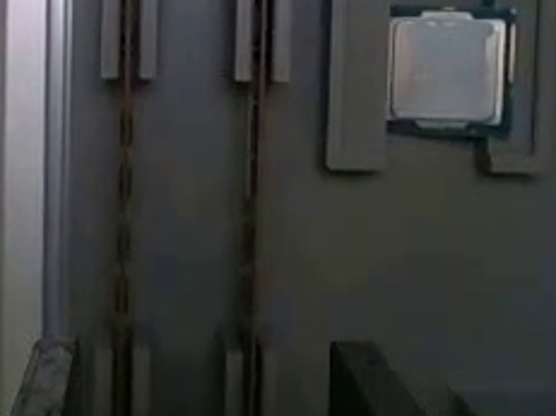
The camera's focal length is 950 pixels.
Is it false that the square processor sits left of the photo's centre?
[1] yes
[2] no
Answer: 1
With pixel x increasing to the right, is the square processor's x-coordinate minus the image centre's x negative or positive?
[1] negative
[2] positive
Answer: 2
